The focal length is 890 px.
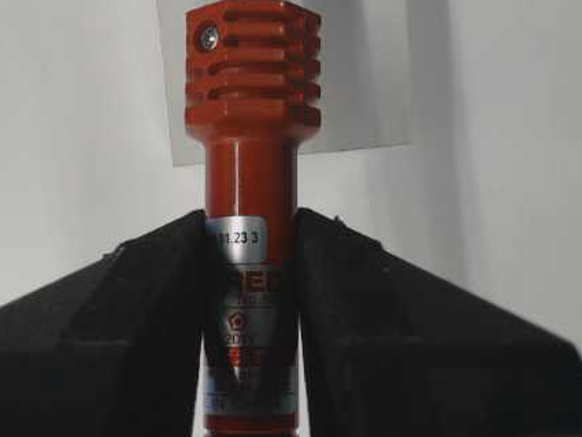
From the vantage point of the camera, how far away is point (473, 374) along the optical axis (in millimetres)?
79

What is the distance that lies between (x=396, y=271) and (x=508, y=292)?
0.11 metres

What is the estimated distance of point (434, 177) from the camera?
214mm

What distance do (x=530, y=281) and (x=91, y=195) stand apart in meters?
0.11

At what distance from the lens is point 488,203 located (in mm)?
216

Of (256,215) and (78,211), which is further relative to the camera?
(78,211)

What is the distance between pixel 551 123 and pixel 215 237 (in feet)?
0.33

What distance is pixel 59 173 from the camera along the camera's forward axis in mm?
209

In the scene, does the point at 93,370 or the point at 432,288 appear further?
the point at 432,288

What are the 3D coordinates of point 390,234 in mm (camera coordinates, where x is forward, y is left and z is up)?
(215, -24, -4)

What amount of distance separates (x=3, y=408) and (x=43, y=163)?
0.14 metres

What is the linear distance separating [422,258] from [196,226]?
3.30 inches

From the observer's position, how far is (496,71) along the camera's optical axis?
21.1 cm

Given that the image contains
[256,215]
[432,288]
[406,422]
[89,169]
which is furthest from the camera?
[89,169]

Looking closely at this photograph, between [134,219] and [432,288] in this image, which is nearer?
[432,288]

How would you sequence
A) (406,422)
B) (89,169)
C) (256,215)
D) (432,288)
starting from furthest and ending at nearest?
(89,169) → (256,215) → (432,288) → (406,422)

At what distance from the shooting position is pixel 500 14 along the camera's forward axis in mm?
209

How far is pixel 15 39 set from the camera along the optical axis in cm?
20.4

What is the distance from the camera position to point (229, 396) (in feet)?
0.49

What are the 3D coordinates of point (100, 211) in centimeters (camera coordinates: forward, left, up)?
(21.0, 4.5, 0.2)

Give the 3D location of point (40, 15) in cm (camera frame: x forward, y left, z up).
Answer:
(20.3, 5.8, 4.7)

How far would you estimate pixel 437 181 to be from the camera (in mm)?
214

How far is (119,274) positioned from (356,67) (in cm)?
9.4
